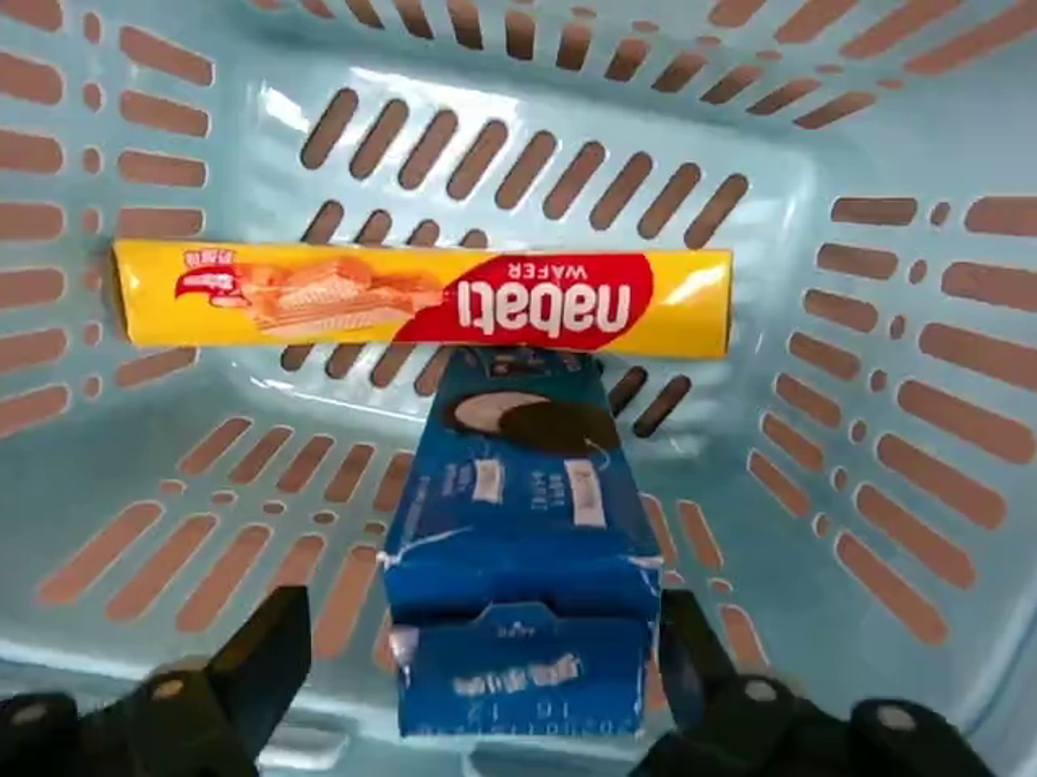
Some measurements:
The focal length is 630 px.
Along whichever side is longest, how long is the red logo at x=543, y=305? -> 6.5 cm
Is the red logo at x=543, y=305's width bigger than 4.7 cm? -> nope
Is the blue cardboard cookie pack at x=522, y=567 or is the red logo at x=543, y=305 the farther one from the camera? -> the red logo
